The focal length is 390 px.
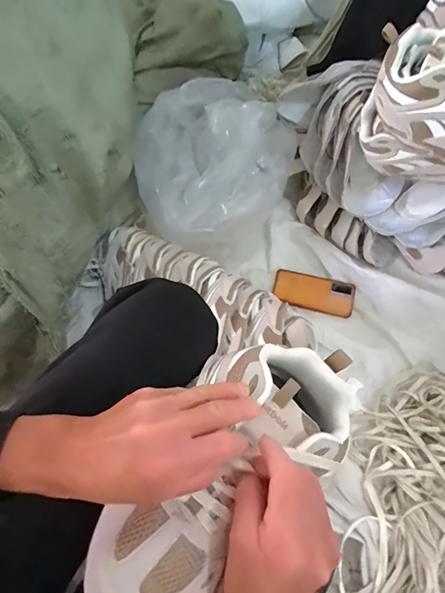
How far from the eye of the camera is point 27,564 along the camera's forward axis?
30.5 cm

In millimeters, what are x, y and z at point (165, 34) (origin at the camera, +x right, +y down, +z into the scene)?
(-138, -640, 943)

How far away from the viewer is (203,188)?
0.645 m

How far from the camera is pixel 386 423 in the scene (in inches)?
26.25

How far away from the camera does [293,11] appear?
115.9 centimetres

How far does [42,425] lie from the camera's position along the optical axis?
0.845 ft

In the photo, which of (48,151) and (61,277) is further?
(61,277)

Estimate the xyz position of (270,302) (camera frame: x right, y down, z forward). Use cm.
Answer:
(8.4, 1.0, 66.6)

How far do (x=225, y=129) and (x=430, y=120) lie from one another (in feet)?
1.116

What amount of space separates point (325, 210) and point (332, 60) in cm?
32.0

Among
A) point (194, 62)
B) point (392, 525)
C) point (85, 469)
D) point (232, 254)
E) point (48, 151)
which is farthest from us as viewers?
point (194, 62)

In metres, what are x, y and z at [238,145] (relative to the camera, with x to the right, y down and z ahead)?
(0.027, -0.265, 0.678)

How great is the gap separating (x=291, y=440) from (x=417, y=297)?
0.558 m

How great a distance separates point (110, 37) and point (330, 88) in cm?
43.9

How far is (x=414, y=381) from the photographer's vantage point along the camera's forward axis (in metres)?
0.693

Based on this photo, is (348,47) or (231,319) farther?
(348,47)

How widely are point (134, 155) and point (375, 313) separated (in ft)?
1.834

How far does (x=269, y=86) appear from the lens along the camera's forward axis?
3.567 feet

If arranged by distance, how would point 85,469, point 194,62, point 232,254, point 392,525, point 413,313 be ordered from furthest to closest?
point 194,62, point 232,254, point 413,313, point 392,525, point 85,469

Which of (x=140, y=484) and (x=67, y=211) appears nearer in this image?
(x=140, y=484)

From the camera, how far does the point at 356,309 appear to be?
0.788 metres

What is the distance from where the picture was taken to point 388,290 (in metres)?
0.774

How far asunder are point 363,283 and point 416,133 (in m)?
0.320
